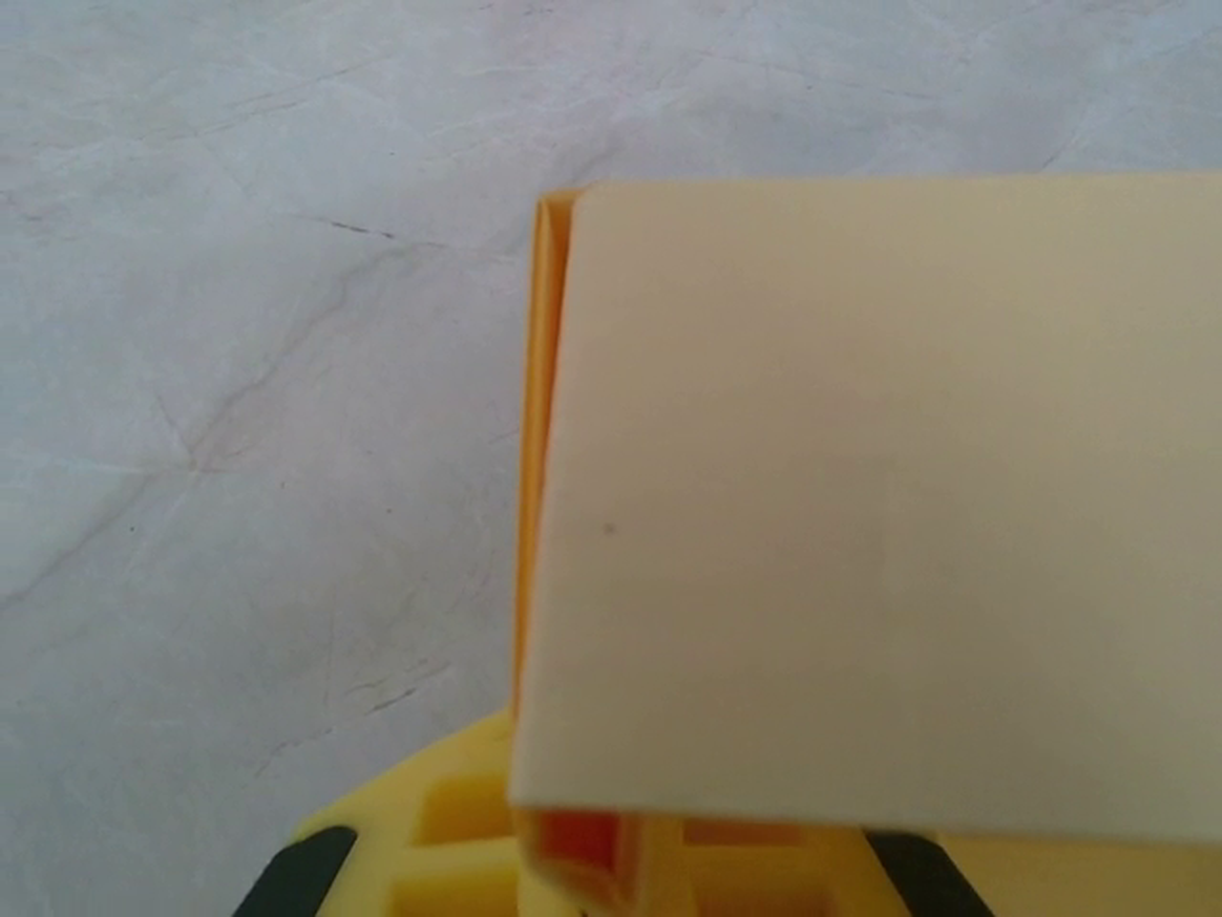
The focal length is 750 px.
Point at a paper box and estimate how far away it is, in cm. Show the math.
Location: (860, 497)
Endpoints: (866, 184), (866, 824)
Span in the image = 824 - 184 = 640 px
Real span ~ 4.1 cm
Depth = focal length * real span / span in the image = 750 * 4.1 / 640 = 4.8 cm
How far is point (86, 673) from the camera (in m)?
0.146
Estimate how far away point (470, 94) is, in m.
0.200
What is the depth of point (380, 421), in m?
0.162
